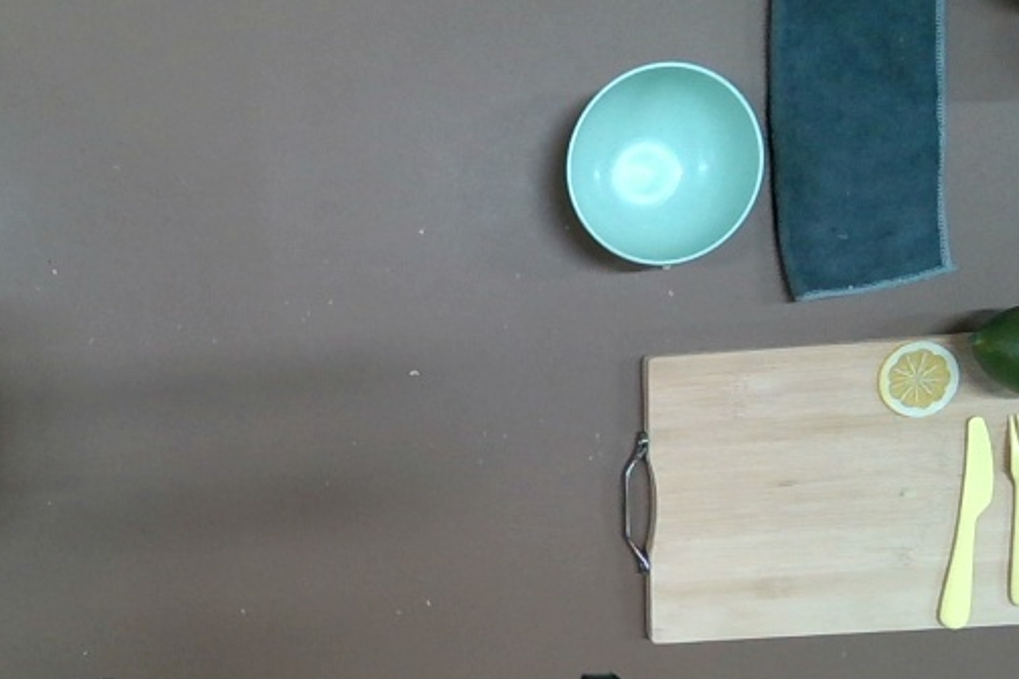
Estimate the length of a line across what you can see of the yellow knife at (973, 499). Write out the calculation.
Real size ≈ 16.7 cm
Endpoints: (954, 628), (985, 423)
Size in the image = sqrt((985 - 954)^2 + (628 - 423)^2) = 207 px
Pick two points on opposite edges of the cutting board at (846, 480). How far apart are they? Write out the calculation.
Real size ≈ 23.4 cm
Endpoints: (842, 346), (851, 631)
Size in the image = sqrt((851 - 842)^2 + (631 - 346)^2) = 285 px
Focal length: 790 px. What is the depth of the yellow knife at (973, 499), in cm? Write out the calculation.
Distance = focal length * real size / size in the image = 790 * 16.7 / 207 = 63.7 cm
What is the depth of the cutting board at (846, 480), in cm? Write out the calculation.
Distance = focal length * real size / size in the image = 790 * 23.4 / 285 = 64.9 cm
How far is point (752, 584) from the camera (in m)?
0.627
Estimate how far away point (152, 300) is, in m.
0.613
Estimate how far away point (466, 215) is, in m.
0.593
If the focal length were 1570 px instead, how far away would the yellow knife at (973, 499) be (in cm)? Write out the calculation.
Distance = focal length * real size / size in the image = 1570 * 16.7 / 207 = 126.7 cm
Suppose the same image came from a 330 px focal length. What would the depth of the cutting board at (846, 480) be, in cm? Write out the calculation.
Distance = focal length * real size / size in the image = 330 * 23.4 / 285 = 27.1 cm
